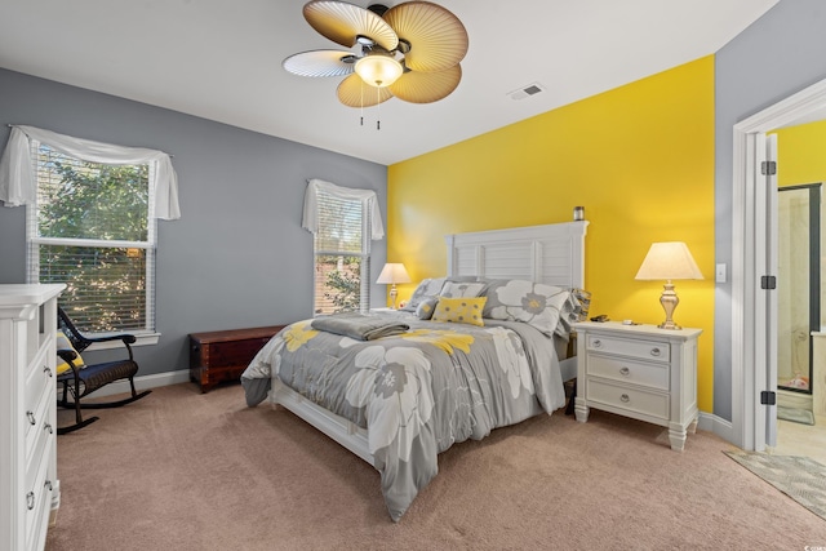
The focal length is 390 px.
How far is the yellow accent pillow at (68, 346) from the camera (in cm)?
281.2
